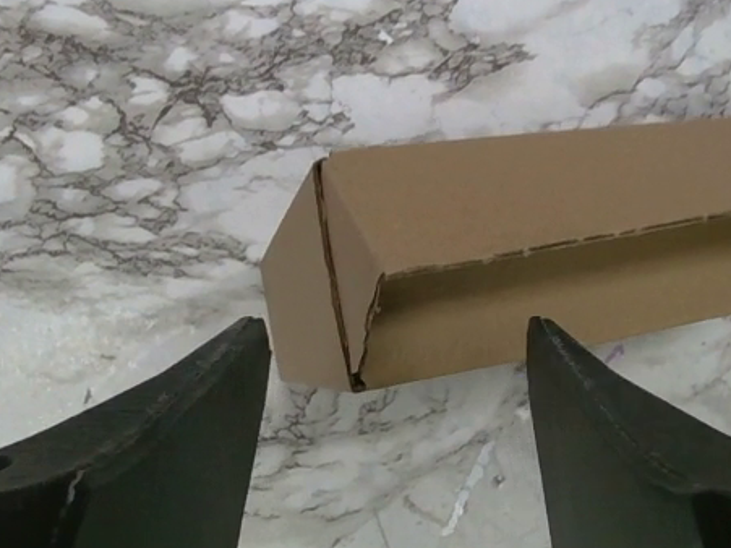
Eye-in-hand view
- How far from the camera would you say the spot at pixel (149,23) is, in mm? No need to be exact. Don't use digits.
- three hundred sixty-six millimetres
- What's the camera depth reading for the spot at pixel (119,119), in mm? No need to be exact. Don't use digits.
- three hundred fifty-six millimetres
- Estimate the distance from the camera to the spot at pixel (331,490). I need it in mm. No need to be exact. Don't use digits.
- three hundred fifty-one millimetres
- Estimate depth: the spot at pixel (491,182). I need it in mm. No need to be exact. Don't use digits.
- one hundred eighty-four millimetres
- How much distance separates the camera from the spot at pixel (177,490), in mm? No need to be exact. Don't use digits.
- ninety millimetres
- Checking: how far is the spot at pixel (240,266) from my camera right now, in mm? No need to be exact. Don't use digits.
- three hundred fifty-eight millimetres
